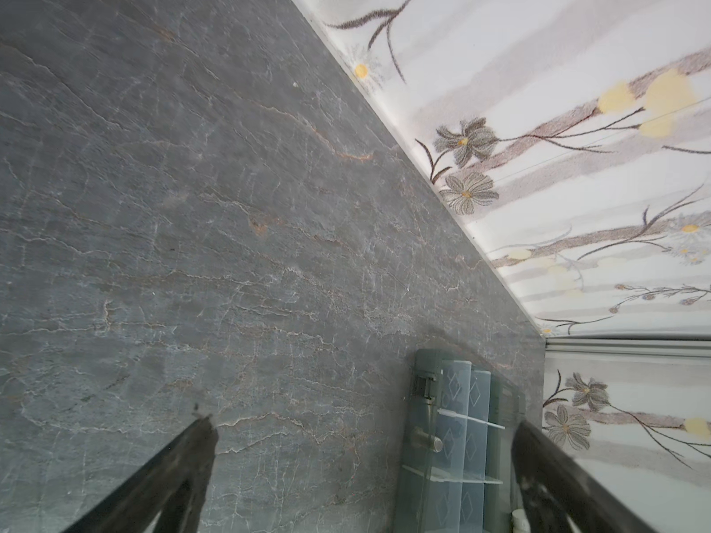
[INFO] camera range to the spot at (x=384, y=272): 0.423 m
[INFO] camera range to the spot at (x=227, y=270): 0.279 m
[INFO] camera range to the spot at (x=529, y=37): 0.364 m
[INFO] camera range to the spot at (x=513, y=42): 0.372 m
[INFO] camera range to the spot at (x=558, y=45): 0.362 m
